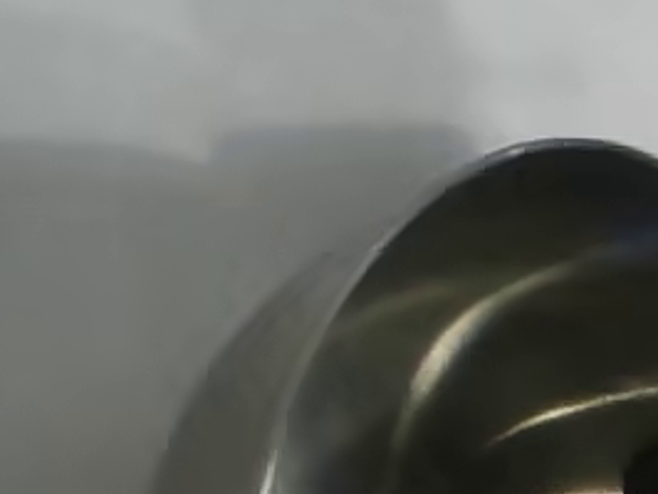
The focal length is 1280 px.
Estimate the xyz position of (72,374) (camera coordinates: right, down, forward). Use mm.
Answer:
(-74, 37, 366)

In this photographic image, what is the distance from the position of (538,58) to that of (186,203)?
0.449 ft

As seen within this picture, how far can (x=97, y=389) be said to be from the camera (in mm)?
368

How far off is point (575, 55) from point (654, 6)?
39 millimetres

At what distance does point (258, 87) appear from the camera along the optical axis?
0.405m

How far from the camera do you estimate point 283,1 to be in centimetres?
41.3

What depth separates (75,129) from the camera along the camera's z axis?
1.234ft

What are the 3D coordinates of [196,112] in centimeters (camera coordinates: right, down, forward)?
(-4.1, -4.1, 39.5)

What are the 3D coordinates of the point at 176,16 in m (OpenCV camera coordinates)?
(-0.047, -0.070, 0.395)

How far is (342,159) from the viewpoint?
414 millimetres

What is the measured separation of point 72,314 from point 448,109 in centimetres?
14.5

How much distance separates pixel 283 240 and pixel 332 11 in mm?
77

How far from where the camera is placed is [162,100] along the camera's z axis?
1.280 feet

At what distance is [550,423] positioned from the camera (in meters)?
0.319

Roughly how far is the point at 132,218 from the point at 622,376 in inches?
6.00

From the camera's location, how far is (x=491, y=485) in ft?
1.081

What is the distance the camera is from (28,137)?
1.211 ft

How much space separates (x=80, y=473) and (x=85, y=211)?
0.253 ft
